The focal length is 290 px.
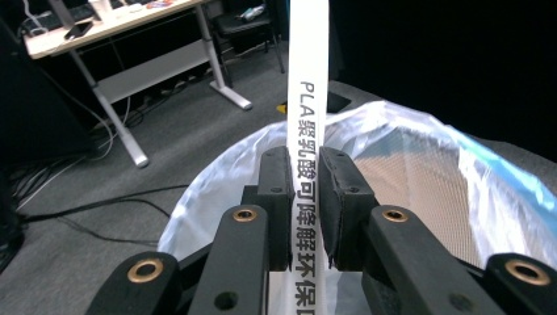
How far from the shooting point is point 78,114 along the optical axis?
1756 millimetres

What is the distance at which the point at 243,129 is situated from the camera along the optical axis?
5.906 feet

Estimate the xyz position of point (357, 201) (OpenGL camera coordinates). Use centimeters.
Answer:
(2.1, -1.2, -7.7)

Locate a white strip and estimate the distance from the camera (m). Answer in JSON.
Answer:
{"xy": [306, 131], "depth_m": 0.110}

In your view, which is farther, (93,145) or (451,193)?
(93,145)

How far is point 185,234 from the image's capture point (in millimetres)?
207

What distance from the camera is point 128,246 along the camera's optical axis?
4.193 ft

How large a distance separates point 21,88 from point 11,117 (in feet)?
0.775

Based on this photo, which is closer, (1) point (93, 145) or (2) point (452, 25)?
(2) point (452, 25)

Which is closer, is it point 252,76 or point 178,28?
point 178,28

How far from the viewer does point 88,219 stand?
4.664 feet

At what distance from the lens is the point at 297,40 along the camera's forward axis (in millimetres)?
117

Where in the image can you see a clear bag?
(421, 190)

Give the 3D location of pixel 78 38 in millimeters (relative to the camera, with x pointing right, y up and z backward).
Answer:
(-911, 541, -1284)

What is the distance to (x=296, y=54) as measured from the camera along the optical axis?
116 mm

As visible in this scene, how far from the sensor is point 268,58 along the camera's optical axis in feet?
8.180

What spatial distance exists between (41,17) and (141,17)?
23.35 inches

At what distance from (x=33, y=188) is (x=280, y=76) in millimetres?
1758

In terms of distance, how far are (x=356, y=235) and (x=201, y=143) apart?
1748mm
